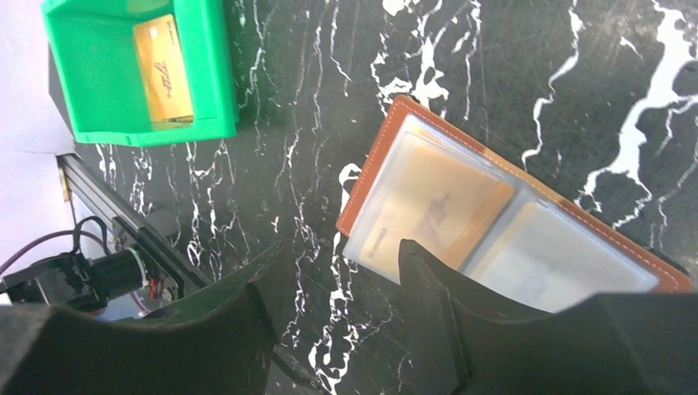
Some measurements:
If the camera had to dodge the yellow credit card near x=160, y=61, which way should it dodge, left or right?
Right.

If this photo were mirrored horizontally, on which side of the gripper would the yellow credit card near x=160, y=61 appear, right or left?
Right.

